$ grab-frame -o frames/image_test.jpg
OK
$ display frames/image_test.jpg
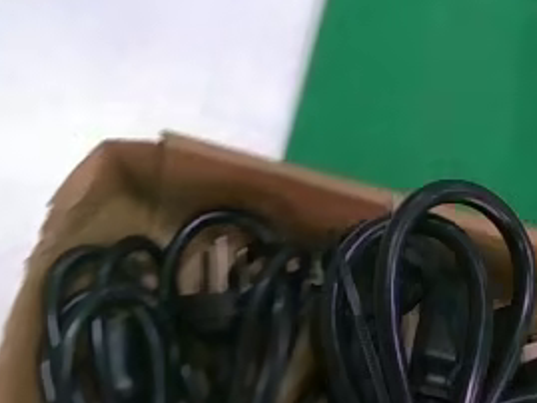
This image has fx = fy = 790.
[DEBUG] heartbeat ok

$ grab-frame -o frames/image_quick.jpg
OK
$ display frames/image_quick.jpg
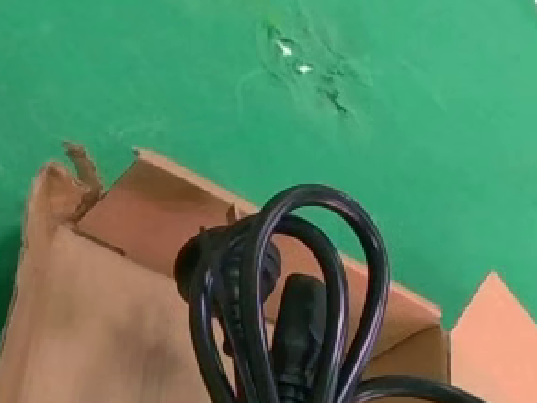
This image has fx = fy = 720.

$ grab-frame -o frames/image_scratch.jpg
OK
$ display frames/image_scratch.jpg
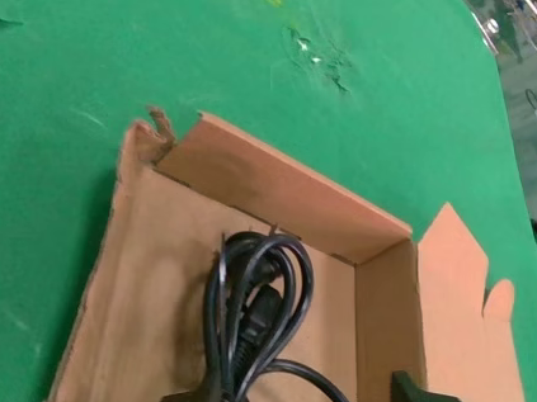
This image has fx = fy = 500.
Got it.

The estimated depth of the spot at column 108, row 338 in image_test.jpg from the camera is 28.3 cm.
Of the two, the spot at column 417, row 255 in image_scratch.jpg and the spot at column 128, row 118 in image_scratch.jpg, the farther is the spot at column 417, row 255 in image_scratch.jpg.
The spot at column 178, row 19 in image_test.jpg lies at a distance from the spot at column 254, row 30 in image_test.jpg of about 3.5 cm.
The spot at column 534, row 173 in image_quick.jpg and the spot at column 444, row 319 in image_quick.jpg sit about 23.7 cm from each other.
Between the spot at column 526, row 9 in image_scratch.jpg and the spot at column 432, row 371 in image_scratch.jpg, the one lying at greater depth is the spot at column 526, row 9 in image_scratch.jpg.
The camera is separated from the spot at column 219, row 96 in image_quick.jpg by 39.9 cm.
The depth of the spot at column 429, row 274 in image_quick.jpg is 45.9 cm.
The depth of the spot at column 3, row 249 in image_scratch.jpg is 22.3 cm.
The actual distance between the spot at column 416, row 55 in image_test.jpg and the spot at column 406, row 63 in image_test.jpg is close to 0.7 cm.
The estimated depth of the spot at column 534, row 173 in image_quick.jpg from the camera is 62.9 cm.
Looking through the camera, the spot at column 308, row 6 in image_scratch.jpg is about 47.2 cm away.
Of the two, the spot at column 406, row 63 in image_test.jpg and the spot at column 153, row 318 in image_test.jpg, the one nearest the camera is the spot at column 153, row 318 in image_test.jpg.
